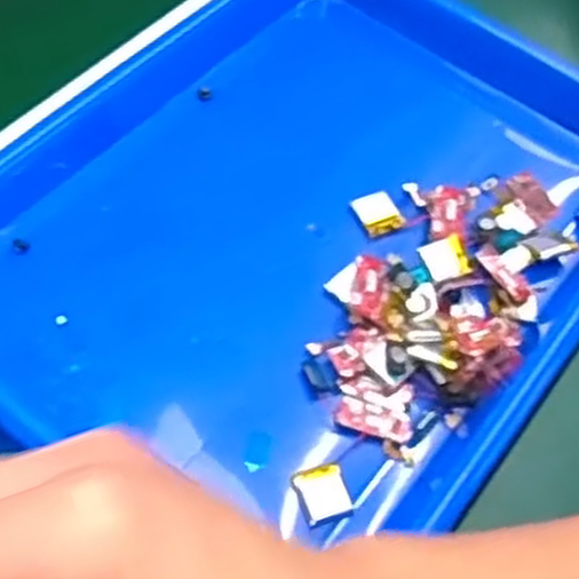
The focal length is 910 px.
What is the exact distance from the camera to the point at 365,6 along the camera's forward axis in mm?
516

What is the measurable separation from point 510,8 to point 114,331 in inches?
14.29

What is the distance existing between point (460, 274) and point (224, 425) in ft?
0.425

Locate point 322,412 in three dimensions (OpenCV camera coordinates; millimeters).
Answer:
(13, 51, 377)

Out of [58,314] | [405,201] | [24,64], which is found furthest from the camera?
[24,64]

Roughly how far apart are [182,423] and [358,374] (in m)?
0.077

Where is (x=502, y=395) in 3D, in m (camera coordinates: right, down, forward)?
(0.088, 0.044, 0.379)

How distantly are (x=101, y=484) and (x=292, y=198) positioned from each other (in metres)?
0.282

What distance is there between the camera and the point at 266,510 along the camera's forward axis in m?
0.349

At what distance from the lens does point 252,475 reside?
35.8cm

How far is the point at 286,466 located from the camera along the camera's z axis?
36.1 cm

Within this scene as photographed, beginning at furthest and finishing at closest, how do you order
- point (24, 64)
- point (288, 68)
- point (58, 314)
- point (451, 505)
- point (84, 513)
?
point (24, 64), point (288, 68), point (58, 314), point (451, 505), point (84, 513)

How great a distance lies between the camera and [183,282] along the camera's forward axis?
412 millimetres

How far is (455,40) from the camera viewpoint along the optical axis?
0.502 metres

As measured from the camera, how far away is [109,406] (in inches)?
14.45

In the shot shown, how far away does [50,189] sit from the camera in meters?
0.421

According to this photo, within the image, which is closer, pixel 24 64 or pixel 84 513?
pixel 84 513

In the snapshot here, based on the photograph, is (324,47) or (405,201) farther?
(324,47)

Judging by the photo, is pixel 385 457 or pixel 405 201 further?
pixel 405 201

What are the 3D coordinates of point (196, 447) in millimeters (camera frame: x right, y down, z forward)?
(-37, 63, 363)

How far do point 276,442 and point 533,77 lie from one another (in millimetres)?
253

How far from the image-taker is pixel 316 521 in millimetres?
350

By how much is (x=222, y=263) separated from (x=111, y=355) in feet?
0.230
